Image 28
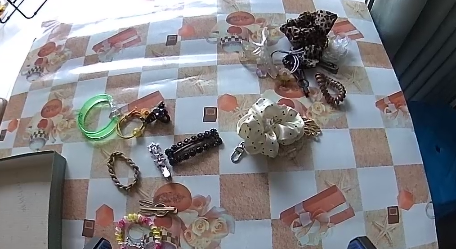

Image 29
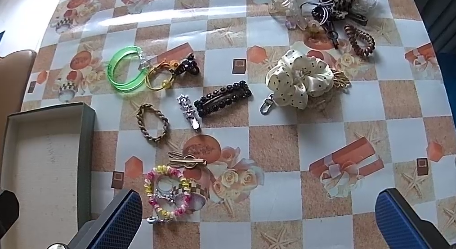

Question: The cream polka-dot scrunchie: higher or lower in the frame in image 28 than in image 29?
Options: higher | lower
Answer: lower

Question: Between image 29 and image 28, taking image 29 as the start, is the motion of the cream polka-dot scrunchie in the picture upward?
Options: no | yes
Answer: no

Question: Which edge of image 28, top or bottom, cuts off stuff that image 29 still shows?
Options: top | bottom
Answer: bottom

